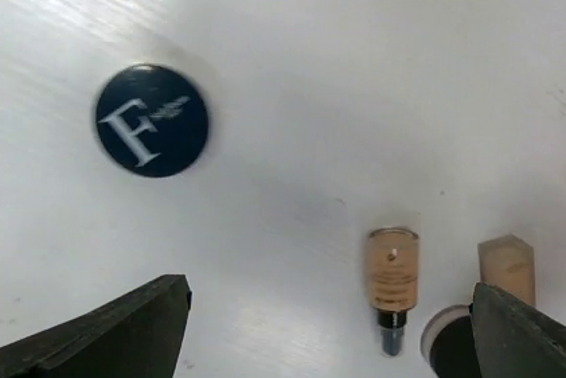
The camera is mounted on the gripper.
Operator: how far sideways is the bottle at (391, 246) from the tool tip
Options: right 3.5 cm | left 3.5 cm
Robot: right 3.5 cm
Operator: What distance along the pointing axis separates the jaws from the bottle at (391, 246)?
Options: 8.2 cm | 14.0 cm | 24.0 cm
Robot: 14.0 cm
